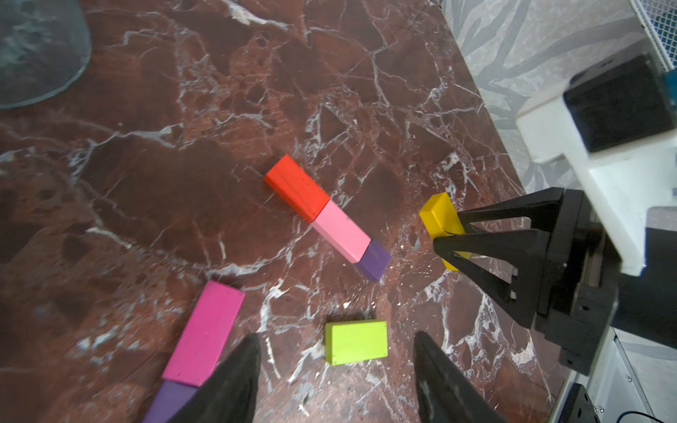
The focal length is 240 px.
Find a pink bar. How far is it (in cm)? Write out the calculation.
Position in the image: (194, 360)
Edges: (185, 327), (224, 345)
Size in the image = √((224 - 185)² + (345 - 327)²) = 43 px
Real size ≈ 2.9 cm
Distance = focal length × real size / size in the image = 240 × 2.9 / 43 = 16.2 cm
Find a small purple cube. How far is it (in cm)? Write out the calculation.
Position in the image: (374, 262)
Edges: (365, 275), (383, 247)
Size in the image = √((383 - 365)² + (275 - 247)²) = 33 px
Real size ≈ 3.5 cm
Distance = focal length × real size / size in the image = 240 × 3.5 / 33 = 25.5 cm
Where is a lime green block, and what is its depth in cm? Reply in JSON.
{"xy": [355, 339], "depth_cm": 21.7}
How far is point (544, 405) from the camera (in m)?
0.342
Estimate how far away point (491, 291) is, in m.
0.177
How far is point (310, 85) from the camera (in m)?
0.283
